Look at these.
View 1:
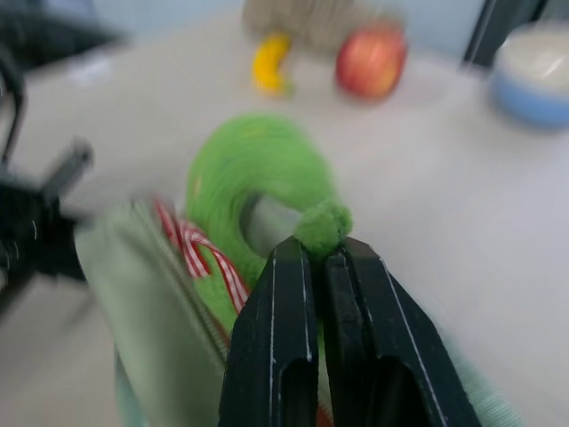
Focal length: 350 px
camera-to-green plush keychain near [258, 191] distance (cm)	12
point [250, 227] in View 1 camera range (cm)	12
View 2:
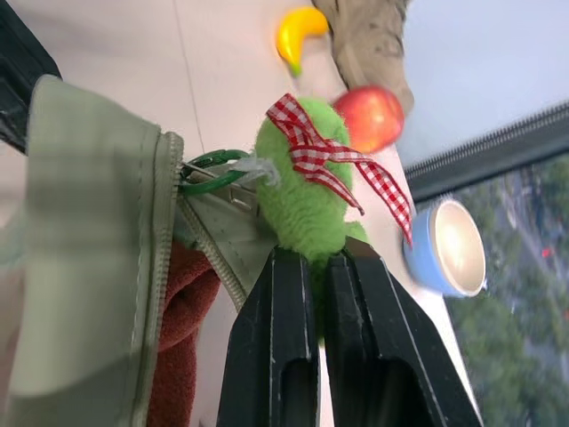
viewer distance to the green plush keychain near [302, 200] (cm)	9
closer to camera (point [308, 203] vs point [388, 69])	point [308, 203]
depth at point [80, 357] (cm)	8
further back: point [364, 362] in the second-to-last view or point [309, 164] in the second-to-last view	point [309, 164] in the second-to-last view
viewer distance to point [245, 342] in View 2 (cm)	6
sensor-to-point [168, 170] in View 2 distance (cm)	9
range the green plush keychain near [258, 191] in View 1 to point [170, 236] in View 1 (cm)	4
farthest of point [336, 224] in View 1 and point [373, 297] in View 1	point [336, 224] in View 1
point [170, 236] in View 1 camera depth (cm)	13
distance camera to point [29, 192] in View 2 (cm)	9
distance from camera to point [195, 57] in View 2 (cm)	33
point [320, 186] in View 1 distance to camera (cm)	12
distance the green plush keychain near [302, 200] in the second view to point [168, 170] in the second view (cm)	4
